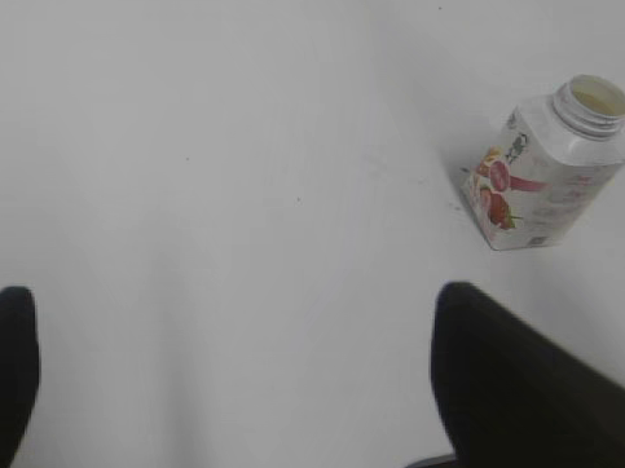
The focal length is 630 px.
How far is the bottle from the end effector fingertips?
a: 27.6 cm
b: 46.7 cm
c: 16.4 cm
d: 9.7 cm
a: 27.6 cm
